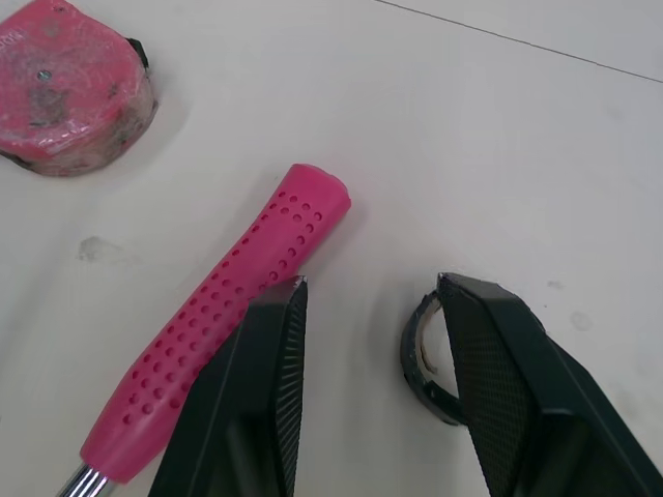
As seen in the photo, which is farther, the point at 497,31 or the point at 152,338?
the point at 497,31

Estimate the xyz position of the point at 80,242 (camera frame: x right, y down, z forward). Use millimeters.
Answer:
(-82, -2, 131)

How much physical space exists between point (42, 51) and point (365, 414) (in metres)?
0.17

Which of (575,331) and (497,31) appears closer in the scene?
(575,331)

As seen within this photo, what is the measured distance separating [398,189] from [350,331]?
54mm

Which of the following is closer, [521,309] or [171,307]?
[521,309]

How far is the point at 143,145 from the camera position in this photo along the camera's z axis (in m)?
0.15

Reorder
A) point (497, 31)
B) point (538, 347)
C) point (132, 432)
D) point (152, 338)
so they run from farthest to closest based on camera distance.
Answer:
point (497, 31) > point (152, 338) > point (132, 432) > point (538, 347)

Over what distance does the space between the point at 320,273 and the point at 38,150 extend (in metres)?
0.10

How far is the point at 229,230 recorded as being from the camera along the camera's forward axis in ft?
0.45

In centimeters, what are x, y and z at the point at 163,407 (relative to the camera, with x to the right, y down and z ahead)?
(-4.3, 4.0, 10.2)

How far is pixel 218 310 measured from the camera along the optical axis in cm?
11.3

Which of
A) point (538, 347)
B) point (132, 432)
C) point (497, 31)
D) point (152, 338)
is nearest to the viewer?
point (538, 347)

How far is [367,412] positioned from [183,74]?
0.14 metres

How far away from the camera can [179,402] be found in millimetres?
104

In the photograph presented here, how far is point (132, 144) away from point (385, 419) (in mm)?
128

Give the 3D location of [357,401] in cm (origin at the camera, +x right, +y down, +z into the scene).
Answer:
(0.7, 4.3, 11.5)

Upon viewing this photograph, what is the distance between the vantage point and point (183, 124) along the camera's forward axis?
15.2cm

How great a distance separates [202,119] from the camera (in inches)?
6.02

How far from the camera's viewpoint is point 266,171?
145 millimetres

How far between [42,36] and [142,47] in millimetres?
33

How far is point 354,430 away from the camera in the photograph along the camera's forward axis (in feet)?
0.36

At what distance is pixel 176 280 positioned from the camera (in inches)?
5.06
